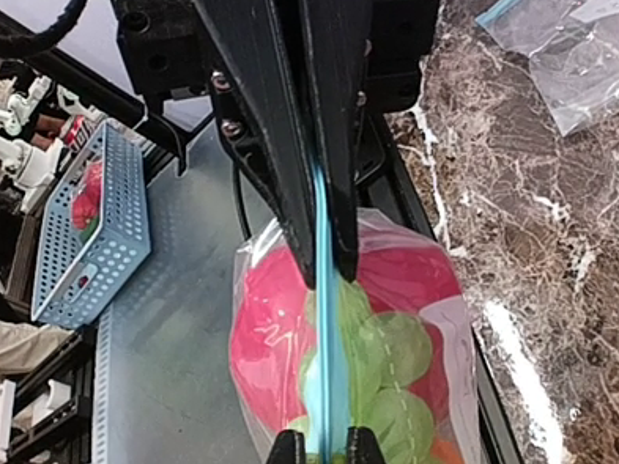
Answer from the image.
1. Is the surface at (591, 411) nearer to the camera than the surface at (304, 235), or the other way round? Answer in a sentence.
The surface at (304, 235) is the nearer one.
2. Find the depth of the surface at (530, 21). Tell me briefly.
Approximately 38.0cm.
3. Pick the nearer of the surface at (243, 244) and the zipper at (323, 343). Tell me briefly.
Going with the zipper at (323, 343).
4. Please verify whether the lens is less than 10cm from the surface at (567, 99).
nope
